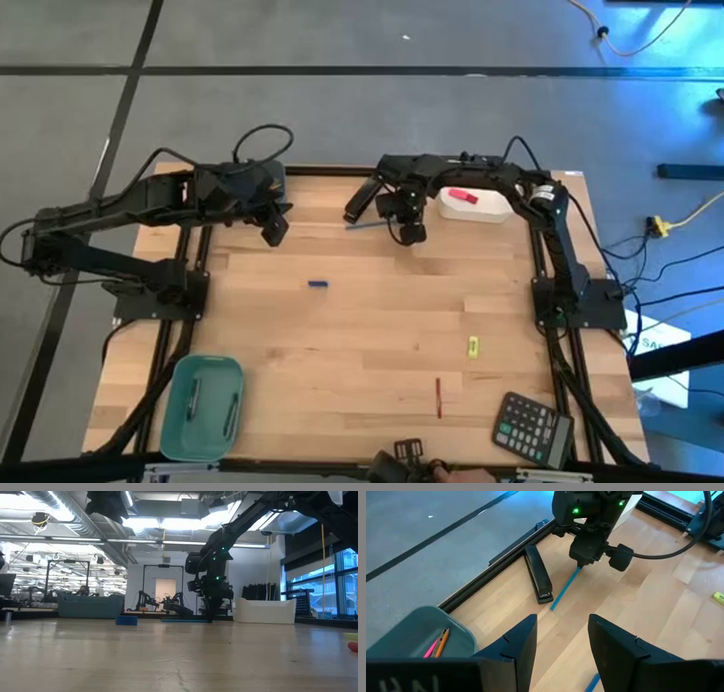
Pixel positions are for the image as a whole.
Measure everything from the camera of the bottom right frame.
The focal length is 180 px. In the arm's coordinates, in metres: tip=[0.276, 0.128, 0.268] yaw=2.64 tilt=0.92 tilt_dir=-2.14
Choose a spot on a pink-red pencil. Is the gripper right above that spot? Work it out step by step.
Pink-red pencil: pixel (433, 645)
Where the gripper would land: (540, 681)
Gap right in the picture ≈ -0.214 m
Gap up in the picture ≈ 0.062 m
Picture right, in the arm's axes = (cos(yaw), sin(yaw)) = (cos(2.64), sin(2.64)) = (-0.877, 0.481)
Picture up, in the arm's axes = (-sin(yaw), cos(yaw)) = (-0.481, -0.877)
Move = gap right * picture right + gap up * picture up = -0.214 * (-0.877, 0.481) + 0.062 * (-0.481, -0.877) = (0.158, -0.157) m
Goal = tip + move = (0.276, 0.128) + (0.158, -0.157) = (0.434, -0.029) m
Length of the move = sqrt(0.158^2 + (-0.157)^2) = 0.223 m
Lined up (within 0.02 m)? 0.223 >= 0.02, so no
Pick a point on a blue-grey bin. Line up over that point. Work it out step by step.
Blue-grey bin: pixel (416, 630)
Where the gripper would land: (540, 681)
Gap right in the picture ≈ -0.237 m
Gap up in the picture ≈ 0.081 m
Picture right, in the arm's axes = (cos(yaw), sin(yaw)) = (cos(2.64), sin(2.64)) = (-0.877, 0.481)
Picture up, in the arm's axes = (-sin(yaw), cos(yaw)) = (-0.481, -0.877)
Move = gap right * picture right + gap up * picture up = -0.237 * (-0.877, 0.481) + 0.081 * (-0.481, -0.877) = (0.169, -0.185) m
Goal = tip + move = (0.276, 0.128) + (0.169, -0.185) = (0.445, -0.057) m
Length of the move = sqrt(0.169^2 + (-0.185)^2) = 0.251 m
Lined up before moving (within 0.02 m)? 0.251 >= 0.02, so no
